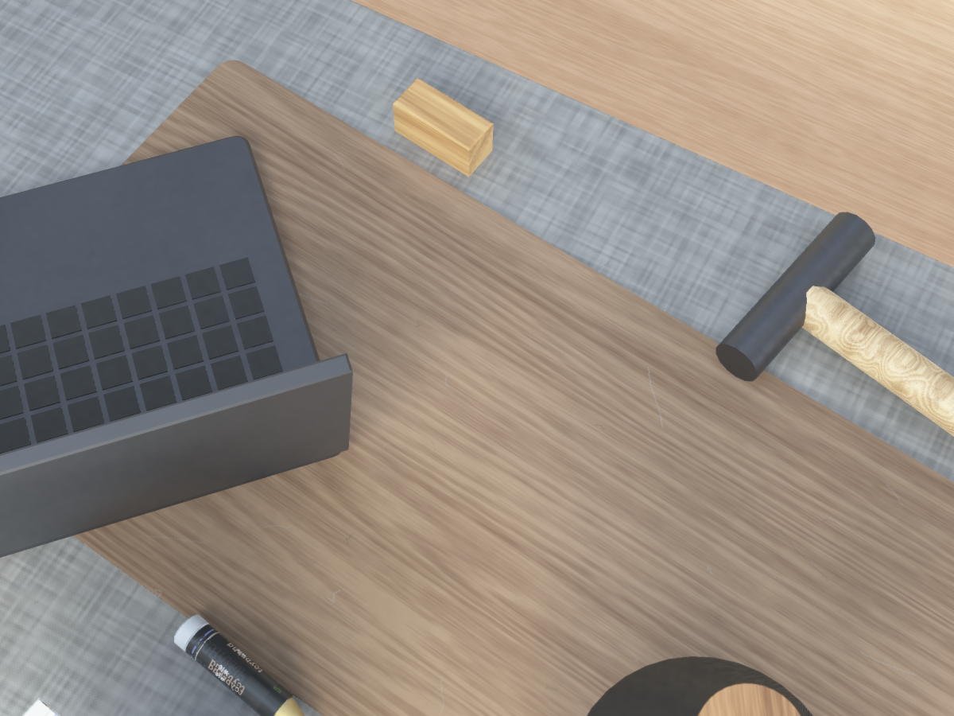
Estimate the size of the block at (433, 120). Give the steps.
Real size ~ 6.1 cm
Edges: (398, 98), (488, 155)
Apparent size = sqrt((488 - 398)**2 + (155 - 98)**2) = 107 px
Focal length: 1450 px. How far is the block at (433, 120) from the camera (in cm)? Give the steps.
Depth = focal length * real size / apparent size = 1450 * 6.1 / 107 = 82.7 cm
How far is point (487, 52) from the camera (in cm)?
141.4
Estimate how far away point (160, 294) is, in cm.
78.2
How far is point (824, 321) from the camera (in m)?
0.770
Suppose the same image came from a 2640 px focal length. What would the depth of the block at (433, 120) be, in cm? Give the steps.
Depth = focal length * real size / apparent size = 2640 * 6.1 / 107 = 150.5 cm
